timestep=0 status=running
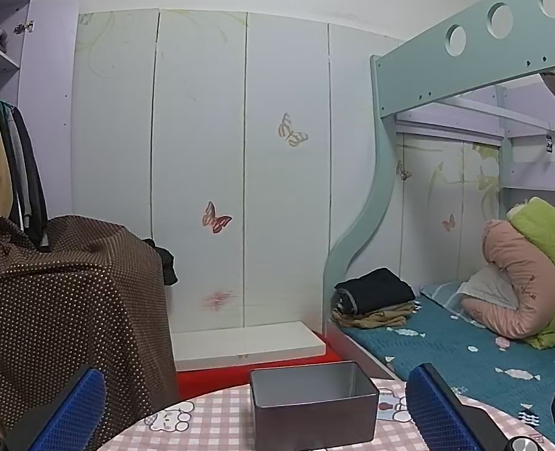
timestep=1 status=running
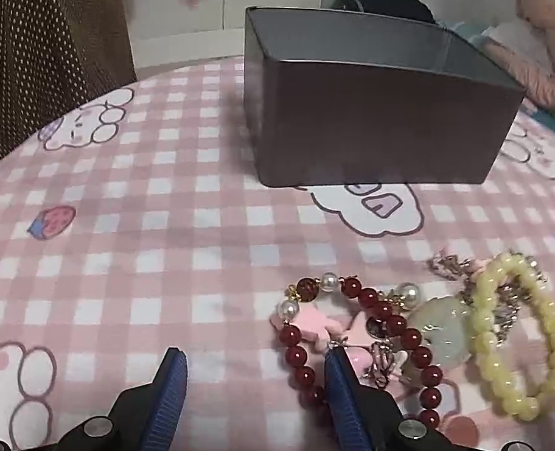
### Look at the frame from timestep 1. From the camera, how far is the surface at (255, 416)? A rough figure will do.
0.1 metres.

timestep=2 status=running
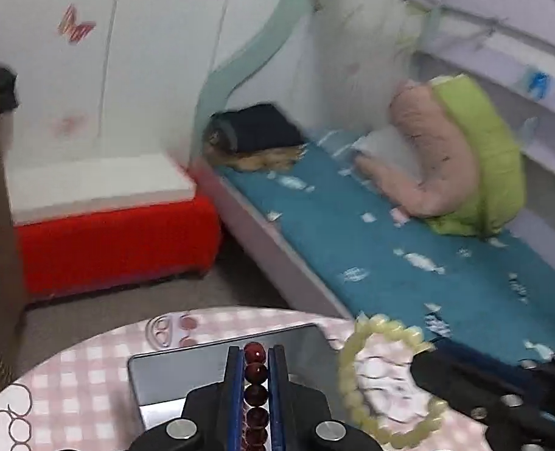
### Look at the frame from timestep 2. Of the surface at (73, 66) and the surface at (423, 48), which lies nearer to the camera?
The surface at (73, 66).

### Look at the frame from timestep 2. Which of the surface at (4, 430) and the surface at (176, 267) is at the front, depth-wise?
The surface at (4, 430).

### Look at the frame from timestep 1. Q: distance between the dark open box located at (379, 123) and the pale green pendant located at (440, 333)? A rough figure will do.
0.1 metres.

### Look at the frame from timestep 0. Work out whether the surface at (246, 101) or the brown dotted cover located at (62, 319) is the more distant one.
The surface at (246, 101).

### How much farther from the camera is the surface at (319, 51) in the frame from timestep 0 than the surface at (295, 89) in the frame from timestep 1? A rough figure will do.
1.5 metres.

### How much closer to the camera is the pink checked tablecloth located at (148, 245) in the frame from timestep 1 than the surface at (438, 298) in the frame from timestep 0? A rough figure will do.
1.6 metres.

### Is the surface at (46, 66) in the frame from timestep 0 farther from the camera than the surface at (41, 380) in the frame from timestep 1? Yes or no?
Yes.

